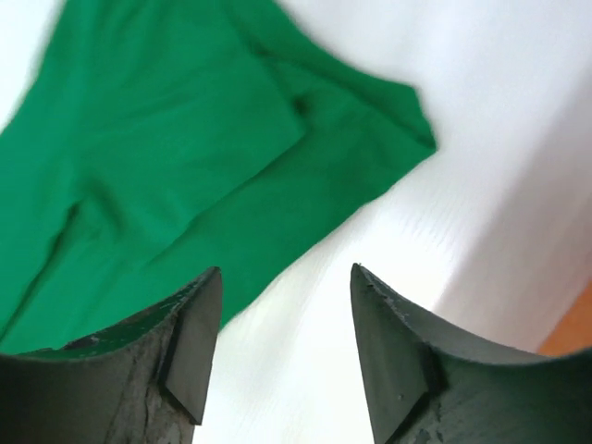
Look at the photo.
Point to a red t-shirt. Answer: Red t-shirt not visible.
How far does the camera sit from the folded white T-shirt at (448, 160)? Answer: Can't see any folded white T-shirt.
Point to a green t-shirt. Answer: (185, 157)
